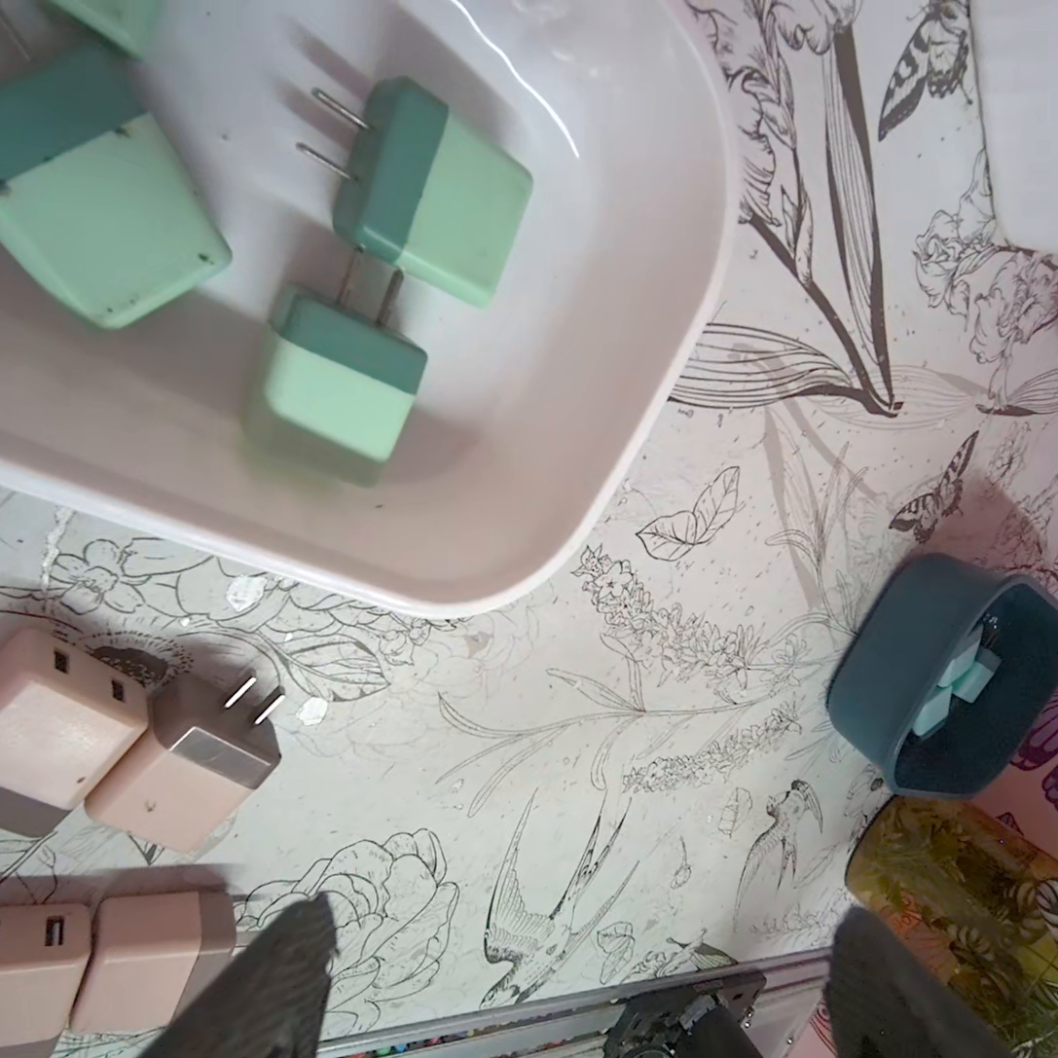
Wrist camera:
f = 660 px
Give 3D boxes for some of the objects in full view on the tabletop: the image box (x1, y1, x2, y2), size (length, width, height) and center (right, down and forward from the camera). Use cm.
pink charger plug: [85, 674, 283, 853]; [5.5, 3.9, 2.8]; [-11.5, 7.1, 23.2] cm

